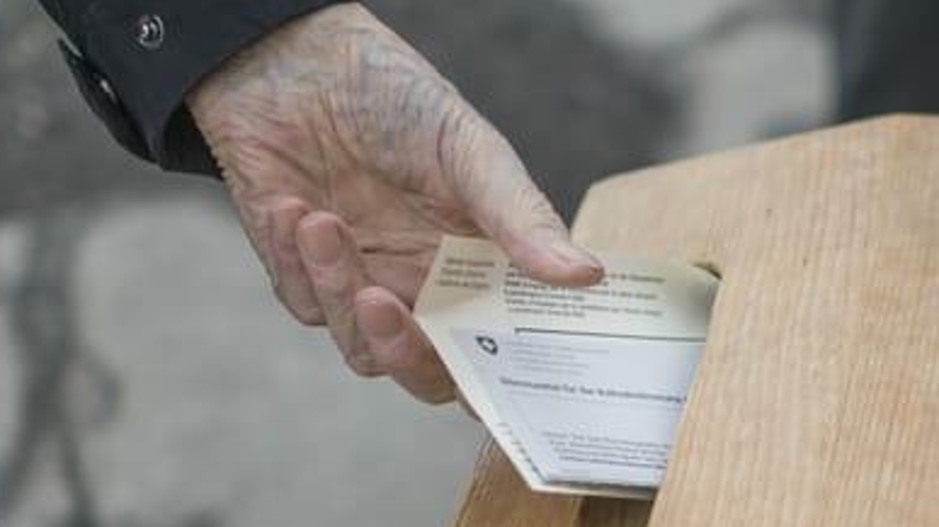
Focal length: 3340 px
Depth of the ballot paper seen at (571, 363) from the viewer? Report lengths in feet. approx. 4.4 feet
